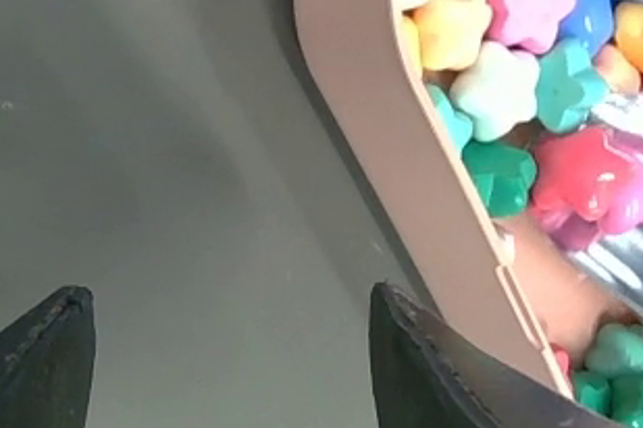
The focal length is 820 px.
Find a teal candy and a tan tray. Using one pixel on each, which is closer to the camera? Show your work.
Teal candy: at (623, 350), depth: about 22.5 cm
Tan tray: at (521, 304), depth: about 17.2 cm
Compare the depths: 17.2 < 22.5
Answer: tan tray
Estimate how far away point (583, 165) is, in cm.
19.7
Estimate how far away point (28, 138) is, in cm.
16.2
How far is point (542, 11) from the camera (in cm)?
18.5
